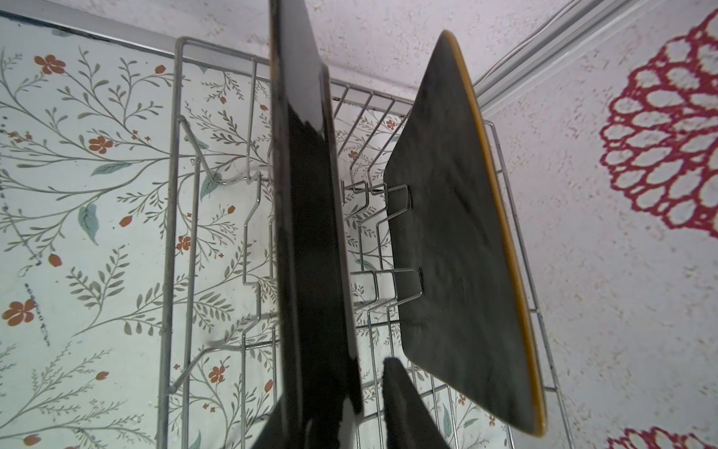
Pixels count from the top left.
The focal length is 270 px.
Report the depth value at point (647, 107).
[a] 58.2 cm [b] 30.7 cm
b
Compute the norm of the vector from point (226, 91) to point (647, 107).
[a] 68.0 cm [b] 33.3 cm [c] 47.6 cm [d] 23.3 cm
c
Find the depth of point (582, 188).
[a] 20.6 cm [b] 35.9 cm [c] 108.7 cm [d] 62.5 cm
b
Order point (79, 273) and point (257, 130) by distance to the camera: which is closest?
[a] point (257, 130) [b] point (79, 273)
b
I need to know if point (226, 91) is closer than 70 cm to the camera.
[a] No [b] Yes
b
